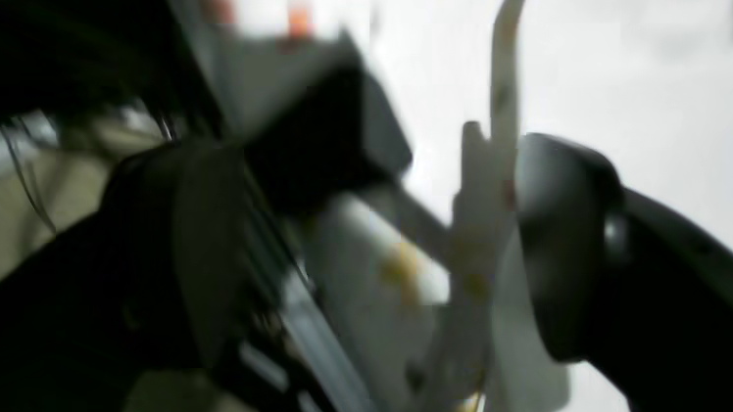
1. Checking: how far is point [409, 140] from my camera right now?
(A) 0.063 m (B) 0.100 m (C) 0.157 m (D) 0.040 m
(C) 0.157 m
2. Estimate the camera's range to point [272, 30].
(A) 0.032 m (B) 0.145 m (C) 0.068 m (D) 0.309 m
(B) 0.145 m
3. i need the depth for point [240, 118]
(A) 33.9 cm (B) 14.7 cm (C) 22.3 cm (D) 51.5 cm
(B) 14.7 cm
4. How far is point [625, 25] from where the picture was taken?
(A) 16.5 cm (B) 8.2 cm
(A) 16.5 cm
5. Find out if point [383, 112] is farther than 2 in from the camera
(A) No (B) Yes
(B) Yes
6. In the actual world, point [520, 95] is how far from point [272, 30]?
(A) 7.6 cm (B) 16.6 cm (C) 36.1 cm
(A) 7.6 cm
